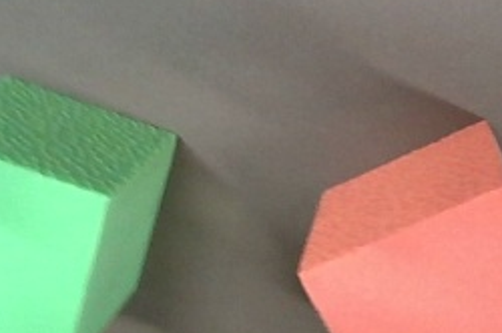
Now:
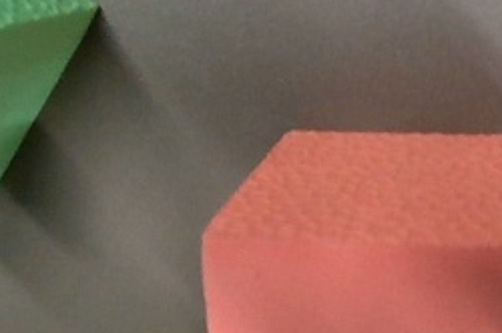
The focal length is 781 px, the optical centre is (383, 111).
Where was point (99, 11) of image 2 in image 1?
[179, 138]
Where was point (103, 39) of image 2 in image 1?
[185, 156]
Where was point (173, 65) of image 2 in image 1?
[237, 159]
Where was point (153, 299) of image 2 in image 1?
[268, 322]
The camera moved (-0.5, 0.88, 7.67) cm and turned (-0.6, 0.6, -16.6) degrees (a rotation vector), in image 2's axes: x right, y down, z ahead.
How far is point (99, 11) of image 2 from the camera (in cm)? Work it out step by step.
Same point in image 1: (179, 138)
Lens distortion: small
Without the rotation = (179, 138) rotated by (0.6, -0.6, 16.6) degrees = (172, 69)
Parallax in x = 172 − 99 = 73 px
Pixels from centre = 172 − 383 = -211 px
Depth = (focal length × move right − pixels from centre × move ahead) ÷ parallax = (781 × (-0.5) − (-211) × 7.67) ÷ 73 = (-390.5 − (-1618.37)) ÷ 73 = 1227.87 ÷ 73 = 16.8 cm
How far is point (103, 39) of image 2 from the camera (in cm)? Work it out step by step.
Same point in image 1: (185, 156)
Lens distortion: small
Without the rotation = (185, 156) rotated by (0.6, -0.6, 16.6) degrees = (173, 88)
Parallax in x = 173 − 103 = 70 px
Pixels from centre = 173 − 383 = -210 px
Depth = (focal length × move right − pixels from centre × move ahead) ÷ parallax = (781 × (-0.5) − (-210) × 7.67) ÷ 70 = (-390.5 − (-1610.7)) ÷ 70 = 1220.2 ÷ 70 = 17.4 cm
